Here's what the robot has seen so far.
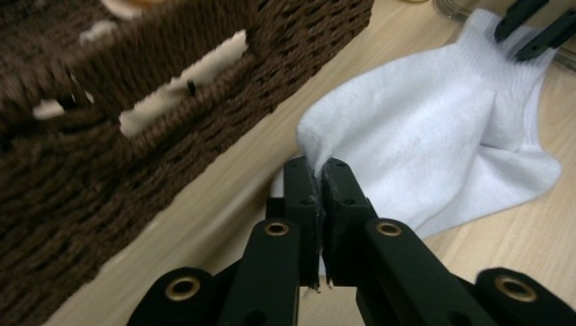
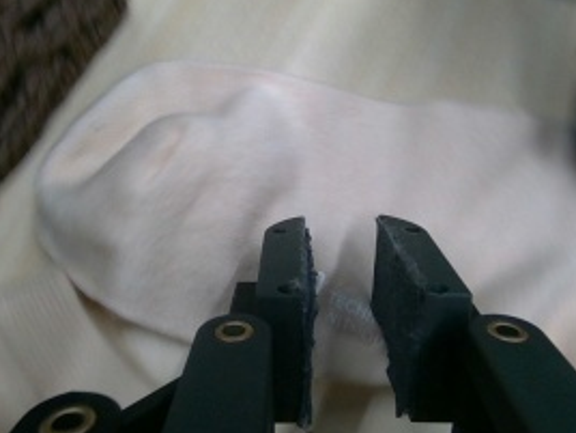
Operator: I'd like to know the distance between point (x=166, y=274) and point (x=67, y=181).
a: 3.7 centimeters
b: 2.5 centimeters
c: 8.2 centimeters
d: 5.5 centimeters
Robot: a
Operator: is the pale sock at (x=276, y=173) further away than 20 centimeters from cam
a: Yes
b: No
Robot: b
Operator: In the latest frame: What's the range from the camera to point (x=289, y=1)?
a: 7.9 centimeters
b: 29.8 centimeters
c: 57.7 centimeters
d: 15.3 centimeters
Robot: d
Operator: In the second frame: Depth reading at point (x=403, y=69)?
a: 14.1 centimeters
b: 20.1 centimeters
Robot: a
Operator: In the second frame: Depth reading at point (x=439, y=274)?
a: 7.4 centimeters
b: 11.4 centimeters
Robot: a
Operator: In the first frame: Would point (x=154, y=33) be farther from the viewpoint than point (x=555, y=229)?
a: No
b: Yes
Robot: a
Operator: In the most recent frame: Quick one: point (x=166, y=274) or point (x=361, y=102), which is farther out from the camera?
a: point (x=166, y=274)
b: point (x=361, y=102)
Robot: b
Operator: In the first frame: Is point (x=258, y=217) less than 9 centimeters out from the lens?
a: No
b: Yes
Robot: a
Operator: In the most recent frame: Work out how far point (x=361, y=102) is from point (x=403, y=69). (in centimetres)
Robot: 2.3 centimeters
